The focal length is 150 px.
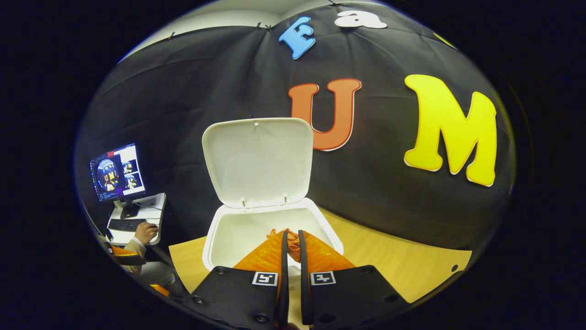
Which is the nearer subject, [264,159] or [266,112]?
[264,159]

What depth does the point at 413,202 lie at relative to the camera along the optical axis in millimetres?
328

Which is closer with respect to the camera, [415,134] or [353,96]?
[415,134]

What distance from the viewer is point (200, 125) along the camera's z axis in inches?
25.45

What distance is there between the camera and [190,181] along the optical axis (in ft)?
2.43

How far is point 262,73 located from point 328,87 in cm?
49.6

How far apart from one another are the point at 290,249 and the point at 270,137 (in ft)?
0.64

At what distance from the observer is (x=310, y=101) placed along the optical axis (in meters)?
0.52

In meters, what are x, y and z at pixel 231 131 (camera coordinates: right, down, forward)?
(-0.102, -0.071, 0.216)

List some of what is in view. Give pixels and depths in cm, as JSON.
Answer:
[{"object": "lid", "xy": [257, 160], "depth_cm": 25.7}]

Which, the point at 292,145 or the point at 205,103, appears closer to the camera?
the point at 292,145

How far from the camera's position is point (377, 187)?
41.2cm

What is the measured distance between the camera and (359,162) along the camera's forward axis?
1.426ft

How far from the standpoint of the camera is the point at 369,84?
332 millimetres

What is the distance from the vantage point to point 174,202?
72.0 cm

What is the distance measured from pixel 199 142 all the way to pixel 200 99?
0.28 m

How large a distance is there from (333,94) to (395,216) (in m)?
0.52

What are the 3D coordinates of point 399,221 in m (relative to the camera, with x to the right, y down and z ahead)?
(0.364, 0.201, 0.379)
